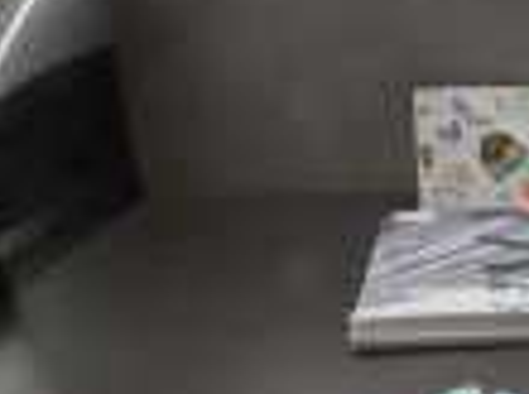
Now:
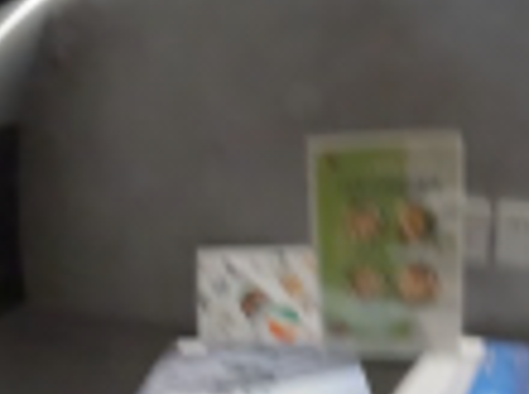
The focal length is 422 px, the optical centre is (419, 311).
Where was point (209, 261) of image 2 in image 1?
[431, 104]
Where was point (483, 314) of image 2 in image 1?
out of view
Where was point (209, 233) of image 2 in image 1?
[421, 71]
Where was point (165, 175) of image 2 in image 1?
[346, 7]
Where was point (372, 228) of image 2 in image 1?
out of view
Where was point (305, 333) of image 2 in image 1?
out of view
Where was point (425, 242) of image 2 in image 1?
out of view
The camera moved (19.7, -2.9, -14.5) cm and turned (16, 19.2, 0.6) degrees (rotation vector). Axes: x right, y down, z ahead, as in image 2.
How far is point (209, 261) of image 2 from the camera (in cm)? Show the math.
Same point in image 1: (431, 104)
Lens distortion: too large to triangulate
Depth by eye ≈ 62.7 cm
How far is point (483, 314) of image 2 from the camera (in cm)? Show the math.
Same point in image 1: out of view, so can't triangulate
Depth by eye ≈ 67.8 cm
